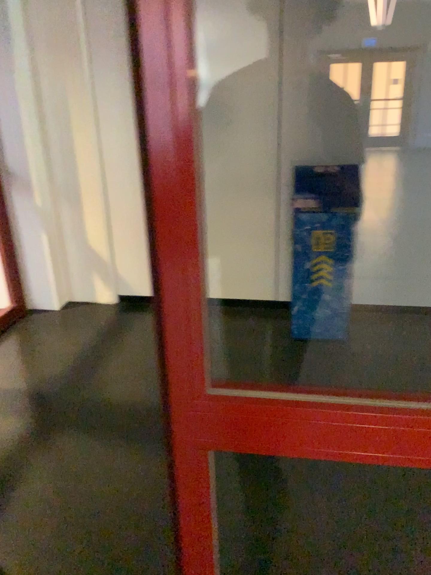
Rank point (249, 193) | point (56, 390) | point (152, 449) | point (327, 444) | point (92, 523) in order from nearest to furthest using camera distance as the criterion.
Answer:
point (327, 444) → point (249, 193) → point (92, 523) → point (152, 449) → point (56, 390)

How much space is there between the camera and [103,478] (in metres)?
2.05

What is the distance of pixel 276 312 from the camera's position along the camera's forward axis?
135 inches

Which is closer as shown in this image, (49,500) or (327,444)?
(327,444)

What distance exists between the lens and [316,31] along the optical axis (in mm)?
2807

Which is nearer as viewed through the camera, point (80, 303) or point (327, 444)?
point (327, 444)

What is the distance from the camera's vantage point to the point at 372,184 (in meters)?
3.15

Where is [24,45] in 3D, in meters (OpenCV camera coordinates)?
(-1.23, -1.52, 3.10)

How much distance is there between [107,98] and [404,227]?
217 centimetres

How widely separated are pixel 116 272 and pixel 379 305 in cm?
196

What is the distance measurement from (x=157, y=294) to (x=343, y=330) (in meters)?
2.54

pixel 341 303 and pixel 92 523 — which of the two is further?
pixel 341 303

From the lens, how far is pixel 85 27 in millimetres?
3082

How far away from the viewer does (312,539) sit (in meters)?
1.75

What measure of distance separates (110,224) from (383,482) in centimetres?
251

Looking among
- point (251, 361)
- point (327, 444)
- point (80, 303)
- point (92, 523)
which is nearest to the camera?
point (327, 444)

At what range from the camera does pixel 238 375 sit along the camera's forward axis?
9.07 ft

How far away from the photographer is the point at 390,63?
2.88 meters

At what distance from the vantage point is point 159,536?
1.76 meters

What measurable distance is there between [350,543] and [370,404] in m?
1.32

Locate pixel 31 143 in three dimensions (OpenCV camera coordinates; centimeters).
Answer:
(-126, -94, 329)

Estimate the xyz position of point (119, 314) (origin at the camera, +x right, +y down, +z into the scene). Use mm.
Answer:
(-714, 248, 3590)

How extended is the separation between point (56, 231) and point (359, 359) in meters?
2.34
